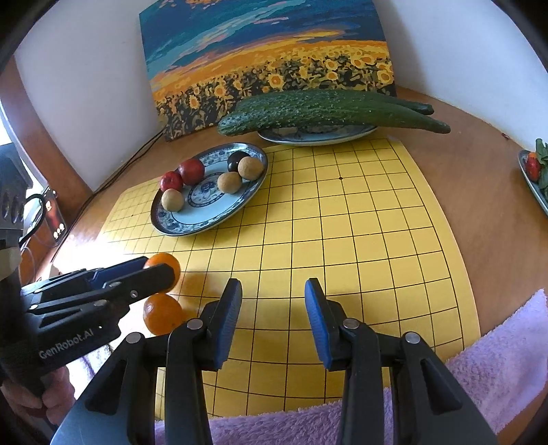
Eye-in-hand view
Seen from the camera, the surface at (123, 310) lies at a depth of 9 centimetres.
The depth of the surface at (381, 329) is 11 centimetres.
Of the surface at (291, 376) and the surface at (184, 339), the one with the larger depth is the surface at (291, 376).
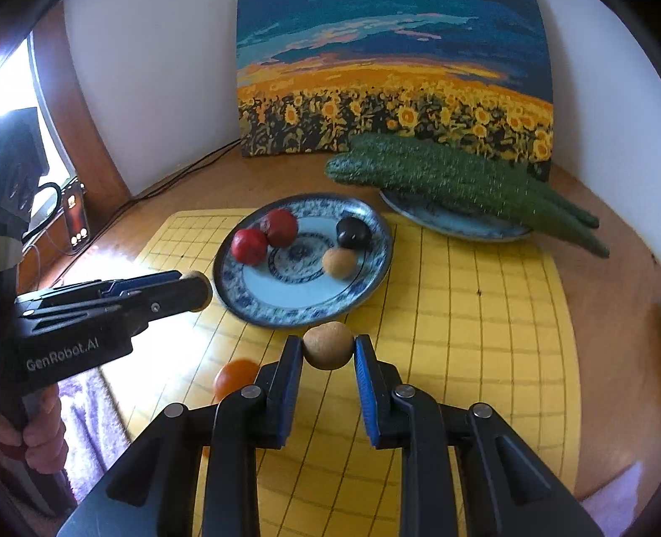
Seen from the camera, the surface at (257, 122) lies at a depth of 36 centimetres.
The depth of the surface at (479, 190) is 17 centimetres.
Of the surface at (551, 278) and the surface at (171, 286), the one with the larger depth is the surface at (551, 278).
